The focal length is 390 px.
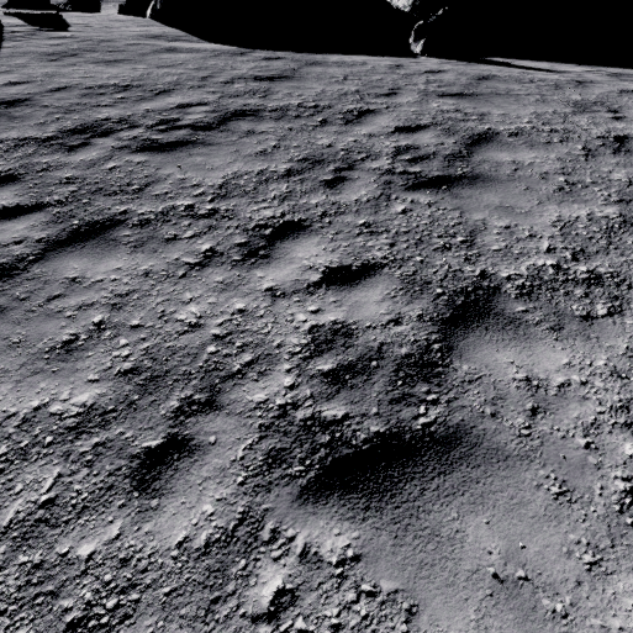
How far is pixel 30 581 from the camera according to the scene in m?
1.98

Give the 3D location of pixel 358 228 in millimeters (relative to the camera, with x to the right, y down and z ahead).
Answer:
(466, -970, 4496)

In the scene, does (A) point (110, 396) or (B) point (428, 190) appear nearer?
(A) point (110, 396)

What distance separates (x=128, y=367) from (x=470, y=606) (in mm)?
2712

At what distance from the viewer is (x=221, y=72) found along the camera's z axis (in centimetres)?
945

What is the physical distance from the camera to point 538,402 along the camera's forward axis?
2.79 metres

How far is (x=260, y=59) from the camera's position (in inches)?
411

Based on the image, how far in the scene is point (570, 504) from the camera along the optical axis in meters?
2.27

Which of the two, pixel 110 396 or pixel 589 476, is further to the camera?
pixel 110 396

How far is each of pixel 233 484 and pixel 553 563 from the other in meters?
1.81

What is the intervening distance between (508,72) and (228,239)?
968 centimetres

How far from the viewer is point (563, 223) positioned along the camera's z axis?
4581mm

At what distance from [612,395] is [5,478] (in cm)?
412

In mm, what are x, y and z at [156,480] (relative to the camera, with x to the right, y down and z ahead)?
(-995, 1020, 2377)

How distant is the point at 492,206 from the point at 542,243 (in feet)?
2.76

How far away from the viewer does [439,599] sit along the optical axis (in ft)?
6.31

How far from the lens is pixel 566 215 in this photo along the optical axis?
15.5 feet

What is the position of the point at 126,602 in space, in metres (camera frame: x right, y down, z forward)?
(-0.96, 1.45, 1.91)

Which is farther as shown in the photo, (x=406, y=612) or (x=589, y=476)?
(x=589, y=476)

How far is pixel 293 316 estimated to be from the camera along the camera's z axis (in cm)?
345

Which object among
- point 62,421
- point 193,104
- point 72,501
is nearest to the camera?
point 72,501

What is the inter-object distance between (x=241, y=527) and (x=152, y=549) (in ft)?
1.60

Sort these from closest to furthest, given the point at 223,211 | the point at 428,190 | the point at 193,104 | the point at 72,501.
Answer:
the point at 72,501 < the point at 223,211 < the point at 428,190 < the point at 193,104
